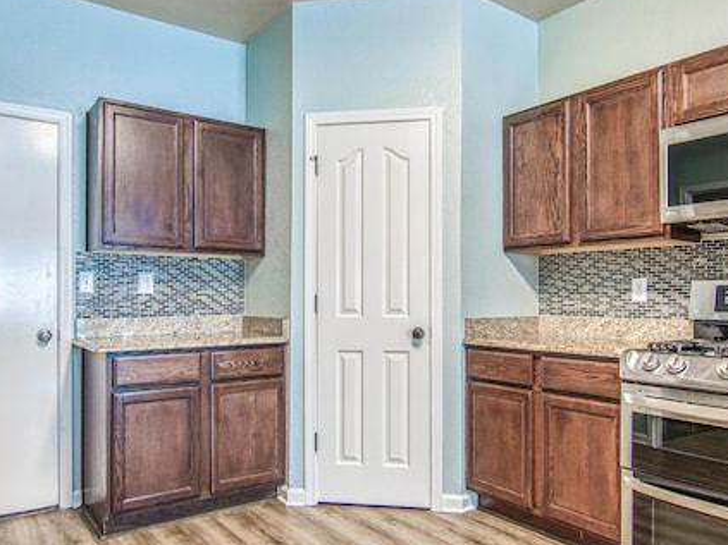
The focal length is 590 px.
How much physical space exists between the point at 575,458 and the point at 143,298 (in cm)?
247

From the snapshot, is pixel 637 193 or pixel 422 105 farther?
pixel 422 105

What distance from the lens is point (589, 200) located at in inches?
114

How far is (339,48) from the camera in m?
3.33

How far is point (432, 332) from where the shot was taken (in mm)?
3117

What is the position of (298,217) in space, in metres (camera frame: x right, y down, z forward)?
(-0.36, -0.30, 3.32)

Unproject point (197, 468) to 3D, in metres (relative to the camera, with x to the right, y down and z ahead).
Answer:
(-0.85, 1.00, 2.99)

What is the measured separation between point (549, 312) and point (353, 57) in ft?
6.00

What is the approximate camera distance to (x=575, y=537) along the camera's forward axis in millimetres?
2606

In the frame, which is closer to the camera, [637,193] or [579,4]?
[637,193]

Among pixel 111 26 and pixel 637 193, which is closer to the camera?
pixel 637 193

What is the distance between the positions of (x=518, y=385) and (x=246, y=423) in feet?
4.73

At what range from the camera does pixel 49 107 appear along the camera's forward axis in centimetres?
323

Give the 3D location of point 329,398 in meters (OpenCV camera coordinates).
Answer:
(-0.19, 0.69, 3.22)

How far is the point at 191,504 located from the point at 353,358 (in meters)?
1.11

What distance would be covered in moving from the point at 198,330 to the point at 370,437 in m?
1.26

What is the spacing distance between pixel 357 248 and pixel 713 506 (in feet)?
6.52

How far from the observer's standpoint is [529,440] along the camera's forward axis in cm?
278

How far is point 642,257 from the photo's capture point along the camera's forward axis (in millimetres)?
3031

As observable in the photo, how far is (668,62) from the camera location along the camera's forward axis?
288 centimetres

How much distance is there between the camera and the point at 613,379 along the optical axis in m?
2.45
